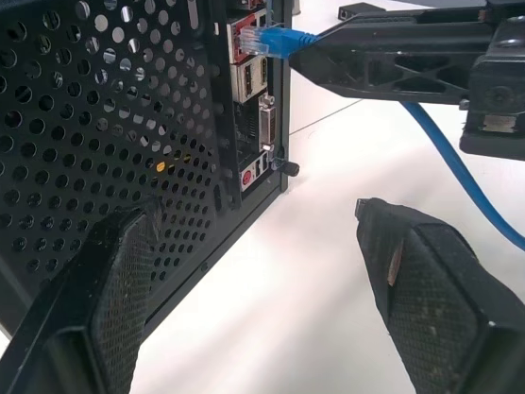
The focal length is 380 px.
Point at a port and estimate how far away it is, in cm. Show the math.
Pixel: (248, 82)
Edges: (248, 59), (248, 98)
Apparent size = 98 - 59 = 39 px
Actual size ≈ 2.0 cm
Distance from the camera = focal length * actual size / apparent size = 380 * 2.0 / 39 = 19.5 cm
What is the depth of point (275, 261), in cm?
22.2
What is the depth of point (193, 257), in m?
0.196
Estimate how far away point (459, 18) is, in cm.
11.6
